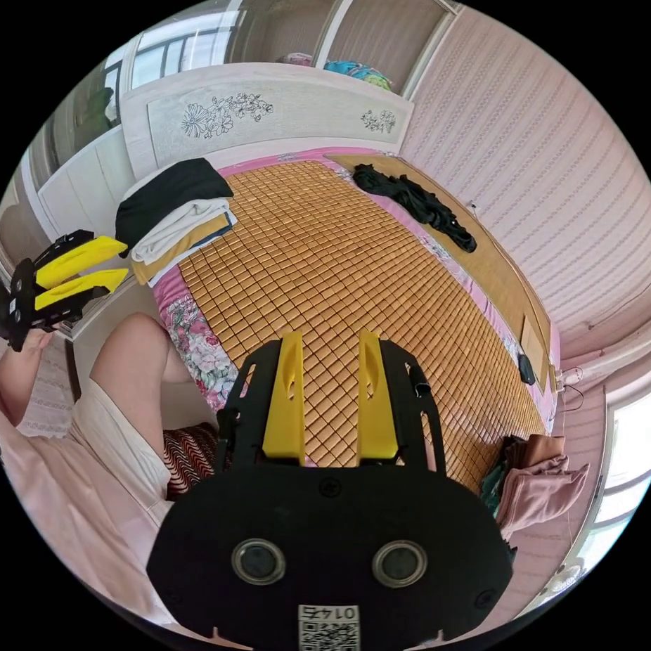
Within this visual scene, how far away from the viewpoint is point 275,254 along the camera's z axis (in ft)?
2.048

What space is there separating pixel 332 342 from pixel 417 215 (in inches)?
35.49

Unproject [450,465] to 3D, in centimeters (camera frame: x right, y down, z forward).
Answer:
(40.1, 44.8, 45.6)

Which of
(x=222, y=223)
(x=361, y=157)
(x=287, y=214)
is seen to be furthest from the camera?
(x=361, y=157)

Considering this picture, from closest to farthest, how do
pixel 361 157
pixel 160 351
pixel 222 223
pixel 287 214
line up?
pixel 160 351, pixel 222 223, pixel 287 214, pixel 361 157

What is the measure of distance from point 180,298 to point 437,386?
2.802 feet

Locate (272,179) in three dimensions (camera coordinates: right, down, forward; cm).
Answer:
(-26.8, -72.5, 81.2)

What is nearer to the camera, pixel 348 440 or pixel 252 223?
pixel 348 440

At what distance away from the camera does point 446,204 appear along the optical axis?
1.184 meters

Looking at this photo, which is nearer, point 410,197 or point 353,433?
point 353,433

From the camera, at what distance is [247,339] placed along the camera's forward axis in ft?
1.625

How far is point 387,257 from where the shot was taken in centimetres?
74.0

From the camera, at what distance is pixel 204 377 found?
44.6 cm

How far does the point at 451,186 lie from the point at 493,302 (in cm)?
127.9

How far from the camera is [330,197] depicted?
0.832m

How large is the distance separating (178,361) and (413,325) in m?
0.745

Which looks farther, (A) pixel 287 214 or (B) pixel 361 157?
(B) pixel 361 157

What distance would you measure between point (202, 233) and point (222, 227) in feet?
0.216

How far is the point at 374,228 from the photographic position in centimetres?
79.8

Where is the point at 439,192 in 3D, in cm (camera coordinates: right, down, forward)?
(91.5, -109.5, 124.3)

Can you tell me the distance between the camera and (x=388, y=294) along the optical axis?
0.664 metres

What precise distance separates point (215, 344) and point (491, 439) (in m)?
1.025

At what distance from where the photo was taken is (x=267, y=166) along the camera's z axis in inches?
33.91
